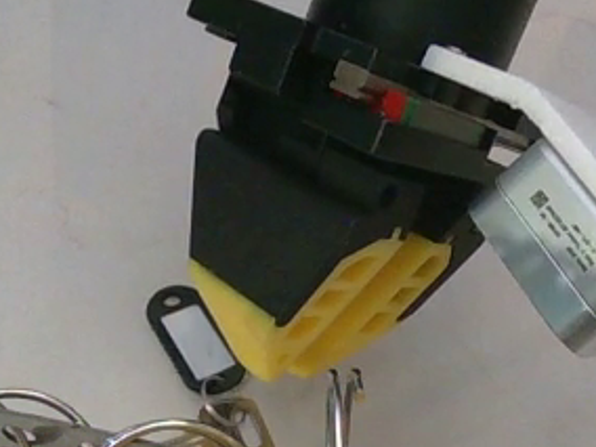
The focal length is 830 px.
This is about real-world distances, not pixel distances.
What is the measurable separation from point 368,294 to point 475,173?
0.047 metres

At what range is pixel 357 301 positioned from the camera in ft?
0.765

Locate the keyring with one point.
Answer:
[336, 420]

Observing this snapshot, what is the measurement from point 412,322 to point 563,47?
280 millimetres

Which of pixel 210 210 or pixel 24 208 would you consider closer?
pixel 210 210

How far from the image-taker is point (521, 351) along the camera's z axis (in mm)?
314

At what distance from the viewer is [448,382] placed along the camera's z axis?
0.295m

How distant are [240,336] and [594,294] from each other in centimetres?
10.0

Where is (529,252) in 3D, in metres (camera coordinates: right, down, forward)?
(0.048, 0.006, 0.170)

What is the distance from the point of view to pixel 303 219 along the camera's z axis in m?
0.204

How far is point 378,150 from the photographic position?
184 mm

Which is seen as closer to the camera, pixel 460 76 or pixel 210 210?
pixel 460 76

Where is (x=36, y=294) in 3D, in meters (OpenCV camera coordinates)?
(-0.090, 0.024, 0.287)

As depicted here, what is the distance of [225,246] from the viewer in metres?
0.220

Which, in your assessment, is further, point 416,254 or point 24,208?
point 24,208

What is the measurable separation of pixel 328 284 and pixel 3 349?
0.122m

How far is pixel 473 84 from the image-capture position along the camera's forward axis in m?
0.186

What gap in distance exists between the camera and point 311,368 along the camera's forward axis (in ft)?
0.803
